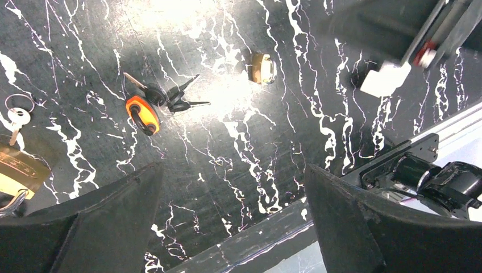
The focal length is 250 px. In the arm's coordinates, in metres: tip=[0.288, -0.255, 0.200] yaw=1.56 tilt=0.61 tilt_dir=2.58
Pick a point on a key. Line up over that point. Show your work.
Key: pixel (19, 116)
Going straight down, the gripper lands at: (184, 104)
Offset right in the picture ≈ -0.173 m
Offset up in the picture ≈ 0.000 m
Picture right, in the arm's axes = (cos(yaw), sin(yaw)) = (cos(1.56), sin(1.56)) = (0.011, 1.000)
Picture up, in the arm's axes = (-sin(yaw), cos(yaw)) = (-1.000, 0.011)
Move = offset right × picture right + offset up × picture up = -0.173 × (0.011, 1.000) + 0.000 × (-1.000, 0.011) = (-0.002, -0.173) m
Target = tip + move = (0.288, -0.255) + (-0.002, -0.173) = (0.286, -0.428) m
Distance to move = √((-0.002)² + (-0.173)²) = 0.173 m
Lined up before the move (within 0.02 m)? 0.173 ≥ 0.02, so no
